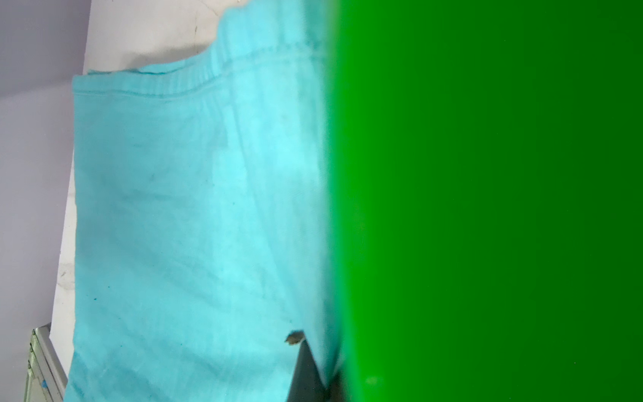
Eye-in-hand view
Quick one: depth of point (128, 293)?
17.5 cm
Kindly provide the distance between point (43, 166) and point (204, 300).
33.1 cm
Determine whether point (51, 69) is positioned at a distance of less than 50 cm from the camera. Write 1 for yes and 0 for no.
1
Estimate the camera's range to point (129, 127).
17.2 cm
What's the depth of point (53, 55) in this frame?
27.9 cm
